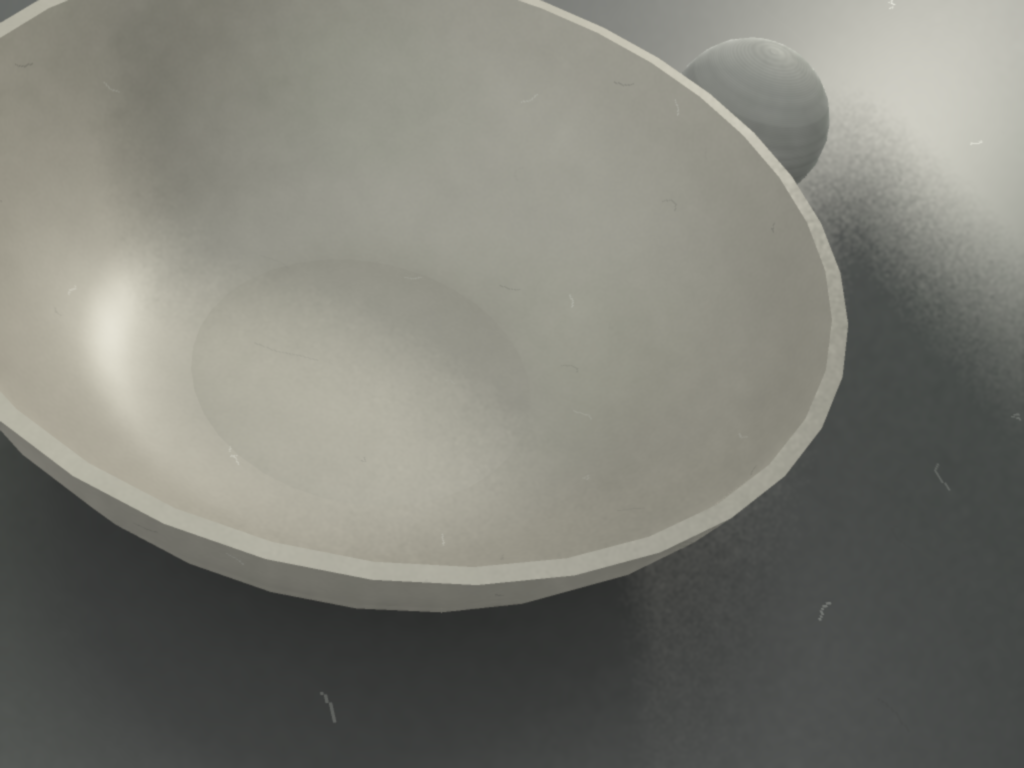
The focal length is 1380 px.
(1) How far away does the spot at pixel (751, 536) sit from the point where this was shot? Round it.
Solution: 0.27 m
(2) how far apart the spot at pixel (144, 222) and the bowl @ (398, 293)
Round it.
Solution: 0.05 m
(3) What is the distance between the camera and the spot at pixel (318, 582)? Round it.
Solution: 0.19 m
